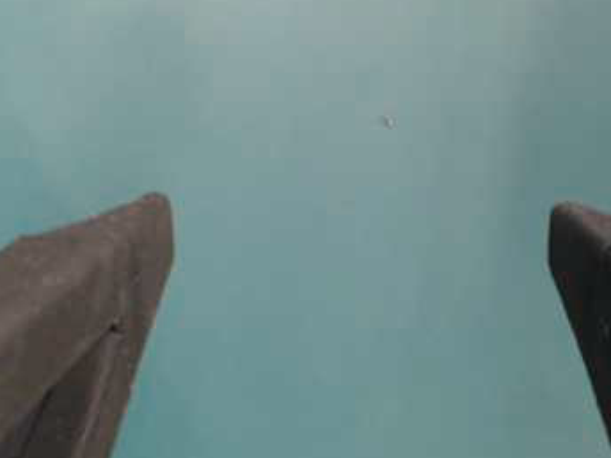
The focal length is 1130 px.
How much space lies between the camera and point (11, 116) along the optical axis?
299 mm

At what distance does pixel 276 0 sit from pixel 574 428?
140 millimetres

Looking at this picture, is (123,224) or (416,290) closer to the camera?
(123,224)

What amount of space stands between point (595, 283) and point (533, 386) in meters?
0.138

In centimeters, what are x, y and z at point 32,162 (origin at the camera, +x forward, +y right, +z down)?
(29.4, -7.1, -1.7)

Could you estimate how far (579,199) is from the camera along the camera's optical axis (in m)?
0.293

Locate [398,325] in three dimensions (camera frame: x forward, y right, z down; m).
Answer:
(0.279, 0.023, 0.024)

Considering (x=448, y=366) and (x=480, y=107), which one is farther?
(x=480, y=107)

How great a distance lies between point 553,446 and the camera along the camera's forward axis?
0.878 ft

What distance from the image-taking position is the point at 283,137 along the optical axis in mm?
299

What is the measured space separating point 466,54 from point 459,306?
7.3 cm

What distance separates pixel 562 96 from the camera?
30.5 cm

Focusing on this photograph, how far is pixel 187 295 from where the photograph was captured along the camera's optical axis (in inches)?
11.07

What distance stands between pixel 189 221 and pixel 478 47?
94mm

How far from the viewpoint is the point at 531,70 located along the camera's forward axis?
0.308m

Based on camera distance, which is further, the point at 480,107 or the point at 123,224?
the point at 480,107

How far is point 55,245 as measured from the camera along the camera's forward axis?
0.141 m

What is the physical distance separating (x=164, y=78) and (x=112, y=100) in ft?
0.049

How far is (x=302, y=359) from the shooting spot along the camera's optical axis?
0.275m

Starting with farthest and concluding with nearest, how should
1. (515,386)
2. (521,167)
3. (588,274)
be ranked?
(521,167), (515,386), (588,274)

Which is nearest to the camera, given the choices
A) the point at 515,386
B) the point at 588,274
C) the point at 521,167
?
the point at 588,274

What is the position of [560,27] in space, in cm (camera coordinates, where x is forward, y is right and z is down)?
(31.3, 7.1, -5.7)

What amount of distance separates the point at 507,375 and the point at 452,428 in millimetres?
19
